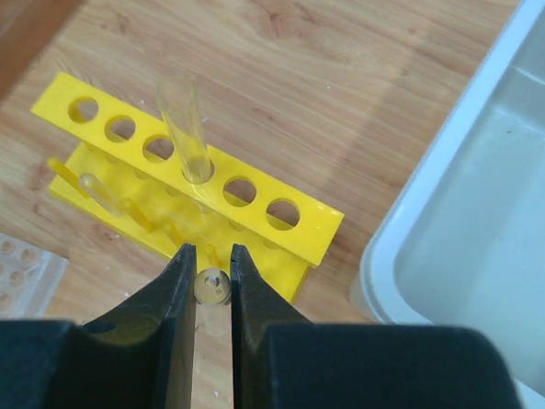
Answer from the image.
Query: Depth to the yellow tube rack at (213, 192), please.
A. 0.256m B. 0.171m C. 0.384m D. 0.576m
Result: A
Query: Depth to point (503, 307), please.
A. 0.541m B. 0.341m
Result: B
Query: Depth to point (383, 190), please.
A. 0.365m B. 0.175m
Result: A
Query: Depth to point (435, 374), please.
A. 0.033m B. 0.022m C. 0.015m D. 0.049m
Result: A
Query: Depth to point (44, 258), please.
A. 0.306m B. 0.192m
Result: A
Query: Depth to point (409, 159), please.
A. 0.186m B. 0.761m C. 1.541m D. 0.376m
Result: D
